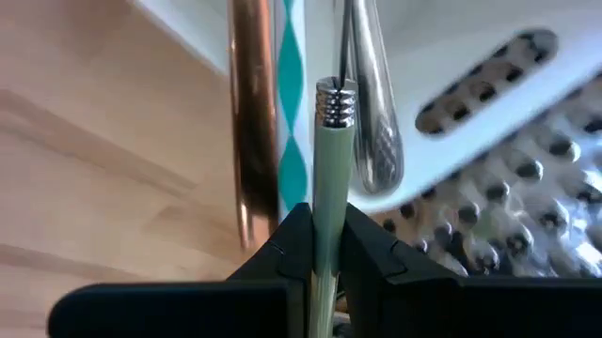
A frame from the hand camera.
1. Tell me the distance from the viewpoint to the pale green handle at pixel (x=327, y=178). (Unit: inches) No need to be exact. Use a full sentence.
The pale green handle at pixel (x=327, y=178) has a depth from the camera of 3 inches.
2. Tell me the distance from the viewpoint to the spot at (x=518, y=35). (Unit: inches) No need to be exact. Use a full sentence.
The spot at (x=518, y=35) has a depth from the camera of 5 inches.
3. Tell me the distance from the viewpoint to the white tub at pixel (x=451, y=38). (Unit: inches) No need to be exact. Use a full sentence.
The white tub at pixel (x=451, y=38) has a depth from the camera of 5 inches.
